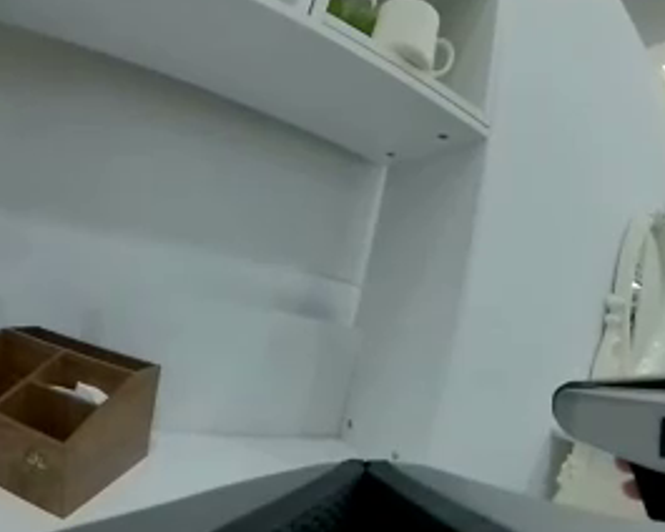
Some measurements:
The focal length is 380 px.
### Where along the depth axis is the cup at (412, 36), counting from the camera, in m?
0.413

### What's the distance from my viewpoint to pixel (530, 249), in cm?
85.6

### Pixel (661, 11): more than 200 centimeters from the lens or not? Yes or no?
Yes.

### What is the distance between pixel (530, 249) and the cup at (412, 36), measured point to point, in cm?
63.6

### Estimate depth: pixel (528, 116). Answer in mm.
849

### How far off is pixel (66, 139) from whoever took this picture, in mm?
469

